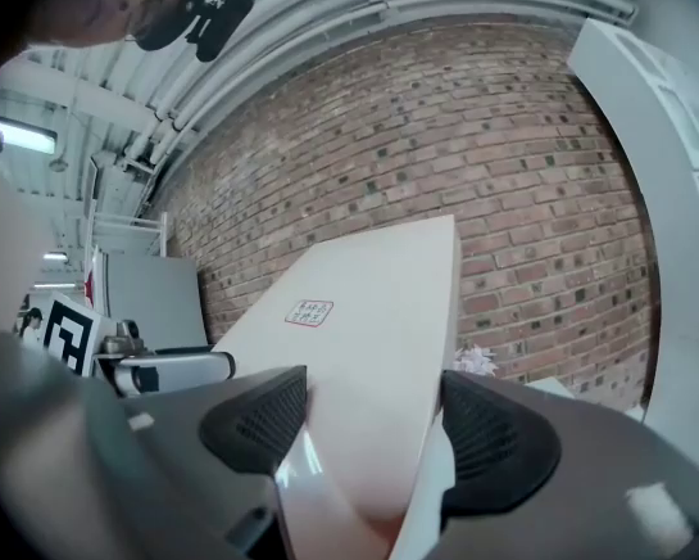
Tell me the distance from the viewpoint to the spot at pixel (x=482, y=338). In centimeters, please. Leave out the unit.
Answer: 50.5
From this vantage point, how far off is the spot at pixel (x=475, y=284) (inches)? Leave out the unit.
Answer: 20.3
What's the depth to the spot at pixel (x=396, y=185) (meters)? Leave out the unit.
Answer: 0.603
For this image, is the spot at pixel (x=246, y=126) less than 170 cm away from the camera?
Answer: Yes
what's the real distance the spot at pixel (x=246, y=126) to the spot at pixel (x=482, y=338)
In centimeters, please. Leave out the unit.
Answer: 158.3
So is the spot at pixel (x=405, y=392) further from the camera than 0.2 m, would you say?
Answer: No
